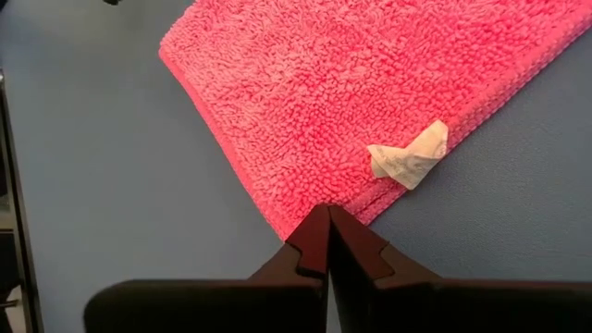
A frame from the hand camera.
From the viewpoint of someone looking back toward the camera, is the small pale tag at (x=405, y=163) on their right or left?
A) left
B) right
A
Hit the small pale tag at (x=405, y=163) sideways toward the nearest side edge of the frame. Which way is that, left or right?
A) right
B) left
A
